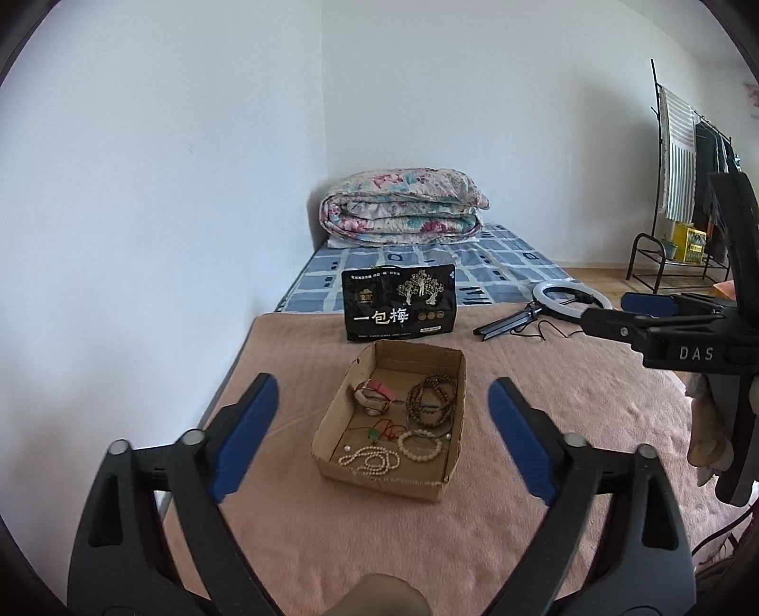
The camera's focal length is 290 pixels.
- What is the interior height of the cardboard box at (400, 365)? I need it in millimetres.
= 55
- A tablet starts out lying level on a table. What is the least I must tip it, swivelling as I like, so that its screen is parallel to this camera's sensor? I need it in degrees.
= 62
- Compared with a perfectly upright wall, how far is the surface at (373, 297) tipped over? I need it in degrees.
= 16
